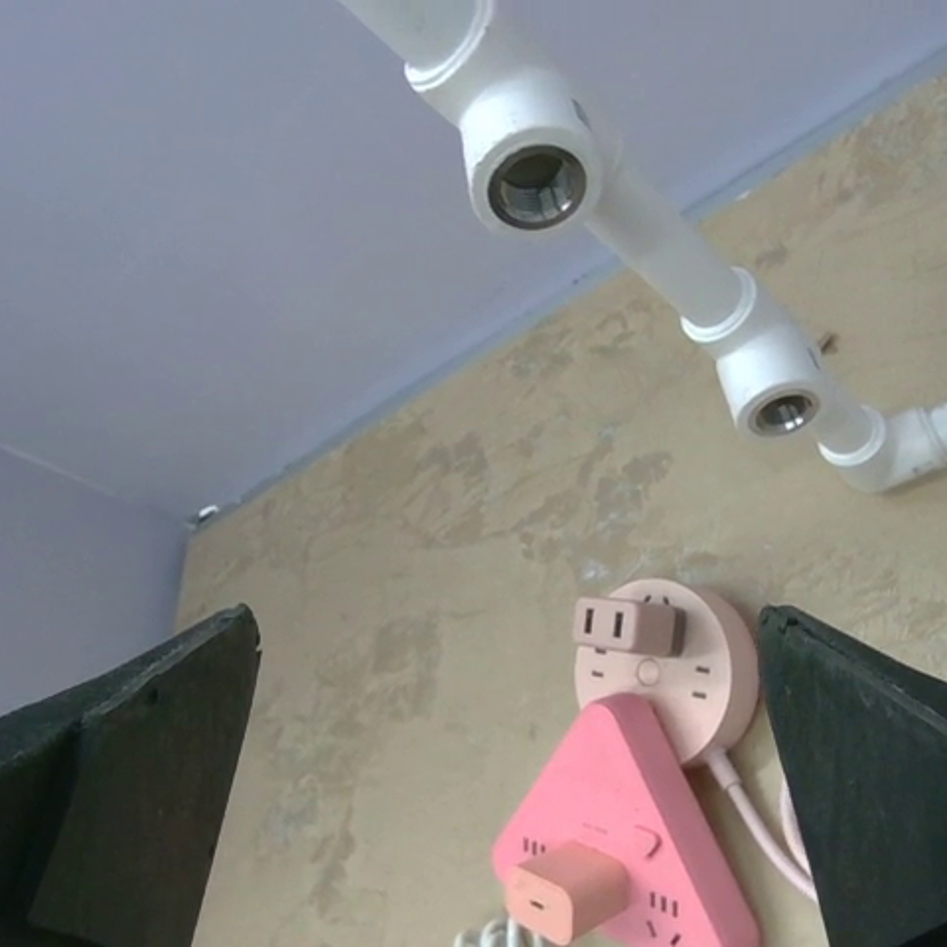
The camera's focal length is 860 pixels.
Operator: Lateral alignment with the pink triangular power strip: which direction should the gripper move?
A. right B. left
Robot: A.
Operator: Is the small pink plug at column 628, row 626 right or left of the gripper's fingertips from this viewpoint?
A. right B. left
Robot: A.
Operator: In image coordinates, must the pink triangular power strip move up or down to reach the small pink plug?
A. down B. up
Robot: B.
